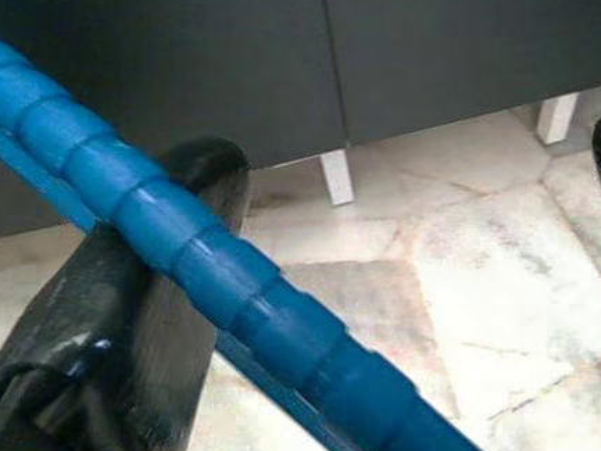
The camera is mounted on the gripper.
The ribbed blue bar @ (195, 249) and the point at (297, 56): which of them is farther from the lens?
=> The point at (297, 56)
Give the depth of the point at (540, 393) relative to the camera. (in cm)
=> 76.3 cm
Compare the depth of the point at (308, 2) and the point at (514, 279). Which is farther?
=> The point at (514, 279)
